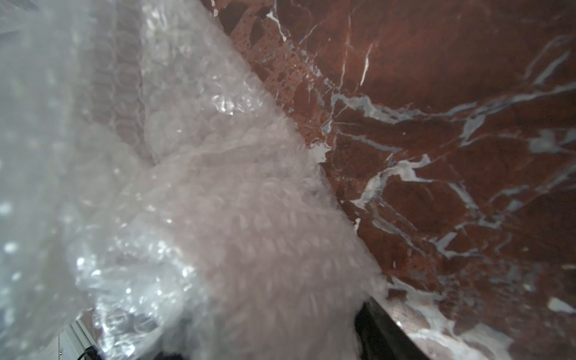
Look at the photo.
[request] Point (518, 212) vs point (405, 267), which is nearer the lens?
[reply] Point (518, 212).
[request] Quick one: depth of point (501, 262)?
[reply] I'd estimate 3.4 inches.
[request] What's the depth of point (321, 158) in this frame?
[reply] It's roughly 5.0 inches from the lens.
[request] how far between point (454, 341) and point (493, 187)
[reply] ~2.8 inches
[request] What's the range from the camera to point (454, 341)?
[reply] Maybe 3.8 inches.
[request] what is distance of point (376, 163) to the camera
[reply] Estimated at 4.4 inches.
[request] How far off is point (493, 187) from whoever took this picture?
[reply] Roughly 3.5 inches from the viewpoint.
